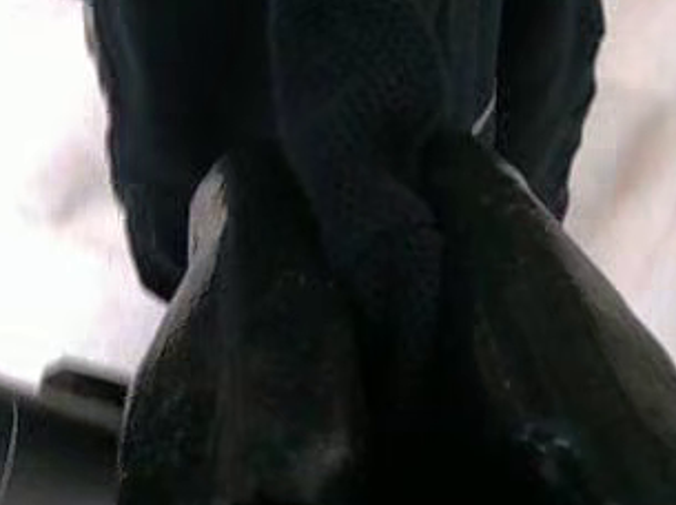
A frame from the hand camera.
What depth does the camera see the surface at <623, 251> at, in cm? It's about 84.8 cm away.
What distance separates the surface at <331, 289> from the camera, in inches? Roughly 2.4 in from the viewpoint.
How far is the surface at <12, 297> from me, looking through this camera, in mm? Around 856 mm.
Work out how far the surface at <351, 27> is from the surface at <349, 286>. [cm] I get 2.1 cm.
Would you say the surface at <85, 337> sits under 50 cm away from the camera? No
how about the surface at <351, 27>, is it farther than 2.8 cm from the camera Yes
